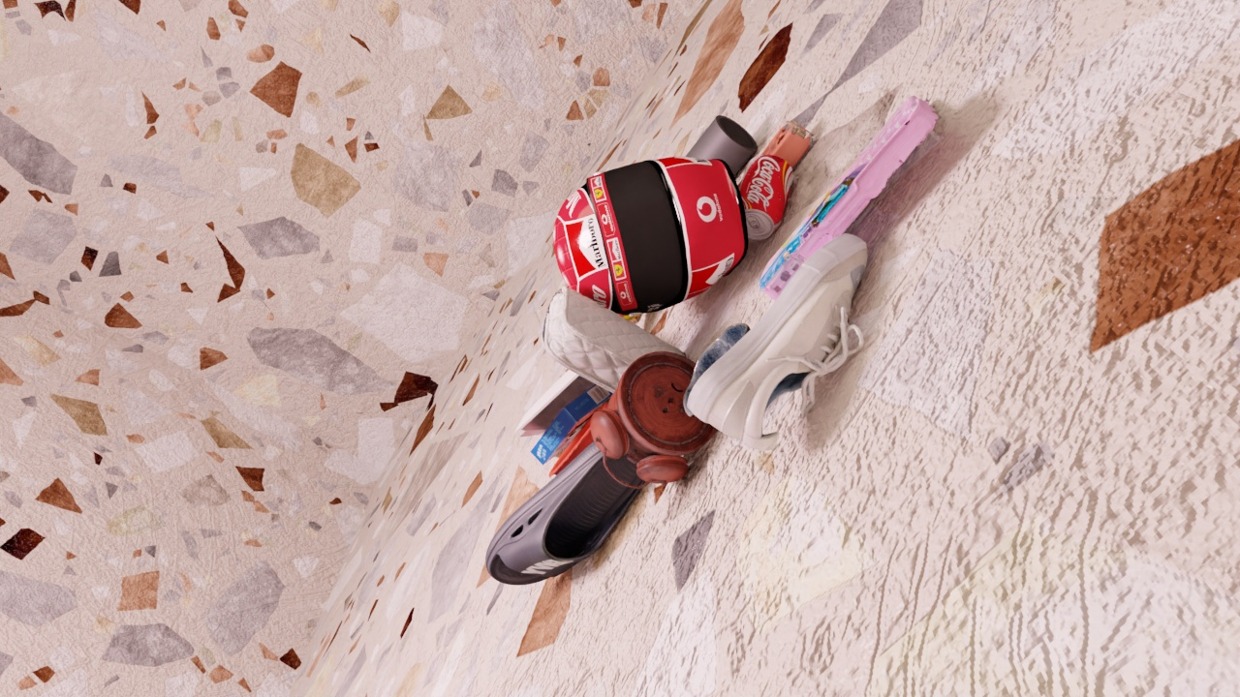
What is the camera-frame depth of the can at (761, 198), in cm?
114.0
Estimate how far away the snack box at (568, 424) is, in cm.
133.3
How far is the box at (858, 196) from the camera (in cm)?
90.7
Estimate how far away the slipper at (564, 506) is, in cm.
107.2
